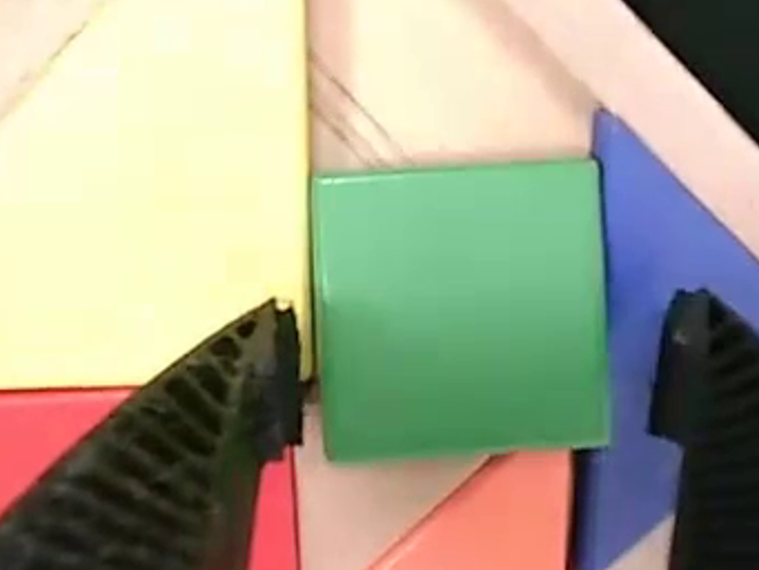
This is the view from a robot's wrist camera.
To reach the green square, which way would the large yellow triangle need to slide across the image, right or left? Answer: Right
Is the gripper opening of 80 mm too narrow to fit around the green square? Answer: No
